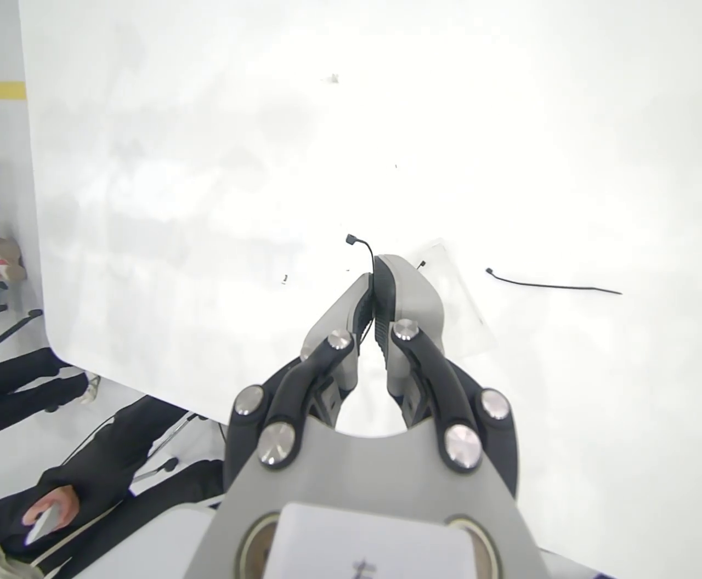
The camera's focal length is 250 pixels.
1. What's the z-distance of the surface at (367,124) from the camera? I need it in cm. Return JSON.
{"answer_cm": 23.4}
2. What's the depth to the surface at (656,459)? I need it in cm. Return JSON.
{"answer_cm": 19.3}
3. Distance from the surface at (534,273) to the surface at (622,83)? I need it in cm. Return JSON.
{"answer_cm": 15.0}
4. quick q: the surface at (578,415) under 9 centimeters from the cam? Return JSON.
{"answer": false}
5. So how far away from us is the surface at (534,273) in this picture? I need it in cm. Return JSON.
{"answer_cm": 20.7}
